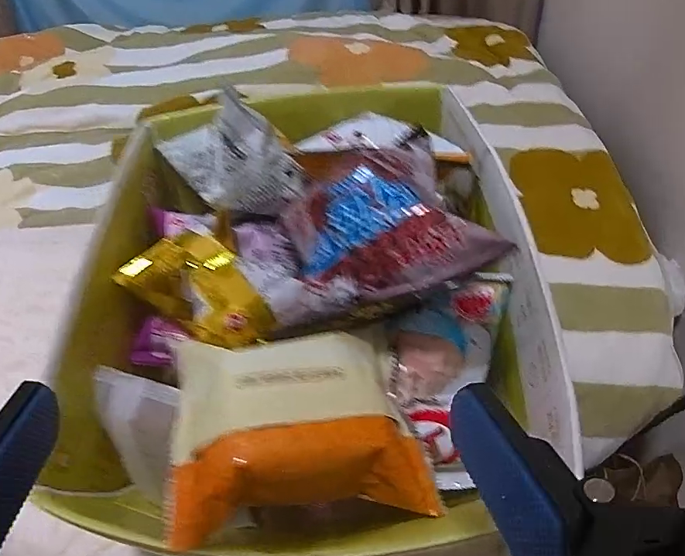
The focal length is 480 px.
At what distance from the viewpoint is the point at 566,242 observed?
647 millimetres

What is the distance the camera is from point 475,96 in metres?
0.88

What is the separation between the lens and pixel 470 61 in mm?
965

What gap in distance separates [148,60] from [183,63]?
10.7cm

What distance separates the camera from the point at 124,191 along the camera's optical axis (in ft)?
0.97

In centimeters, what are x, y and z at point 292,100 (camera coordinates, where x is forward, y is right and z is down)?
(35.1, -3.6, -13.8)

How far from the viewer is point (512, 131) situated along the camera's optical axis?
2.635ft

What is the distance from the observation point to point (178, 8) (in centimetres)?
132.6

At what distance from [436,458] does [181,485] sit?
0.12 metres

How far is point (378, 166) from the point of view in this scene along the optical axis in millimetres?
223

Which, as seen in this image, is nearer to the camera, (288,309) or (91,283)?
(288,309)

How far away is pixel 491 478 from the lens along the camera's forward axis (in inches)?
3.76

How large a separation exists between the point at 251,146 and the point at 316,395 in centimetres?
17.8

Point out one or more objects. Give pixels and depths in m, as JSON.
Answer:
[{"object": "cream-and-orange bag", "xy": [295, 437], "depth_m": 0.167}, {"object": "box", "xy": [87, 313], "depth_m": 0.241}]

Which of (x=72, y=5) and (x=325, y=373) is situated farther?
(x=72, y=5)

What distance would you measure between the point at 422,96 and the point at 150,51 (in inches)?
37.81

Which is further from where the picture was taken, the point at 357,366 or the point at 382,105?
the point at 382,105

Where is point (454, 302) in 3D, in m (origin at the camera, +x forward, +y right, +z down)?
(0.244, 0.059, 0.013)
